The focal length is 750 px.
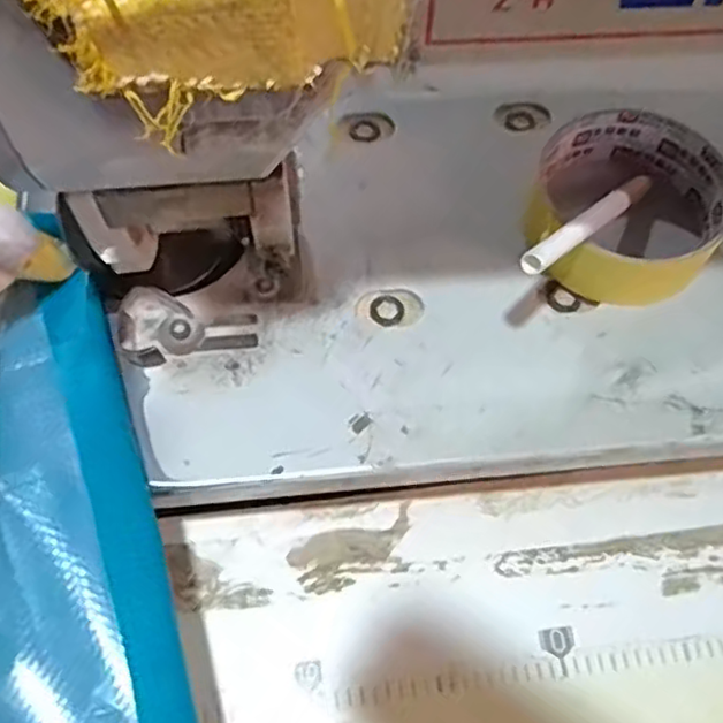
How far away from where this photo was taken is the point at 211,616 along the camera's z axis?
0.305 m

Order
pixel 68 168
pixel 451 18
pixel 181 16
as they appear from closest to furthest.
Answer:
pixel 181 16 → pixel 451 18 → pixel 68 168

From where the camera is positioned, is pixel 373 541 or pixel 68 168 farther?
pixel 373 541

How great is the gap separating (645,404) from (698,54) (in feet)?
0.455

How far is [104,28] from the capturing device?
0.522 ft

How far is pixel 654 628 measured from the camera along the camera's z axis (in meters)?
0.308

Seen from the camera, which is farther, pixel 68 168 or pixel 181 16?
pixel 68 168

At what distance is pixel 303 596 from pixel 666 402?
16.5cm

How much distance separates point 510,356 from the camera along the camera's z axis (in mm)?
302

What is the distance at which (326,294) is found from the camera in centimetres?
31.4

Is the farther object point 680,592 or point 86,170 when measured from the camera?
point 680,592

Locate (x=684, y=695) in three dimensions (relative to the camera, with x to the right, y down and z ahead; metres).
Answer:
(0.126, 0.130, 0.294)

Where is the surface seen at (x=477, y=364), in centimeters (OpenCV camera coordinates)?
(4.6, 0.1, 30.1)

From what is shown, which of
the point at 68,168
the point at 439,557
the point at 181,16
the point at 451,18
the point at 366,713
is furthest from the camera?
the point at 439,557

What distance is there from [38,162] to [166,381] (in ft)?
0.341

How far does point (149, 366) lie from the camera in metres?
0.296

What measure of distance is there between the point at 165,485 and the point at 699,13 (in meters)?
0.223

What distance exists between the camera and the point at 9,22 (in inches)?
6.74

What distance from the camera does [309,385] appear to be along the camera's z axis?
295 mm

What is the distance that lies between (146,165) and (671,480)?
0.843ft

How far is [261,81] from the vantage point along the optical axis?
0.175 m

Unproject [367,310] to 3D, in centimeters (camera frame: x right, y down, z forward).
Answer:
(0.3, -2.1, 31.2)

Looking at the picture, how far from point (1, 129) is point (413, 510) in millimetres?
214
